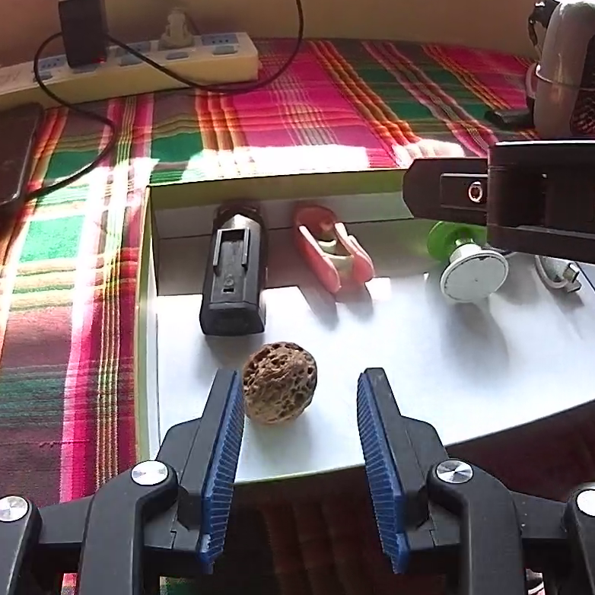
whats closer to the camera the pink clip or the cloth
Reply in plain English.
The cloth.
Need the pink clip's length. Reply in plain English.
Best guess, 1.8 inches.
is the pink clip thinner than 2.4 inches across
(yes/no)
yes
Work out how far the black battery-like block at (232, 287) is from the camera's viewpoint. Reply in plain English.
Estimated at 7.6 inches.
